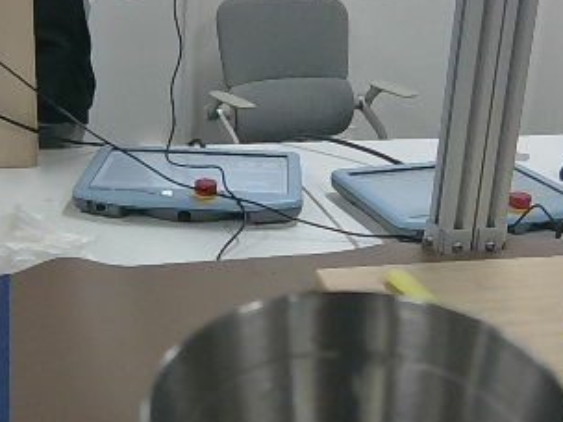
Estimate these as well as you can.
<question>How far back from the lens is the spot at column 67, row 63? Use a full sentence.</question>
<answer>The z-distance from the camera to the spot at column 67, row 63 is 61.7 inches.</answer>
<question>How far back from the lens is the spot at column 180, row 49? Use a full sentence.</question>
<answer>The z-distance from the camera to the spot at column 180, row 49 is 100.9 inches.</answer>
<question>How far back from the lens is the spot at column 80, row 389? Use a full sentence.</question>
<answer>The z-distance from the camera to the spot at column 80, row 389 is 21.2 inches.</answer>
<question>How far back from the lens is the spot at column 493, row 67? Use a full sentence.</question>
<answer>The z-distance from the camera to the spot at column 493, row 67 is 27.9 inches.</answer>
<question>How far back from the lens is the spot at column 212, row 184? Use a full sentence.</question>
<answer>The z-distance from the camera to the spot at column 212, row 184 is 42.4 inches.</answer>
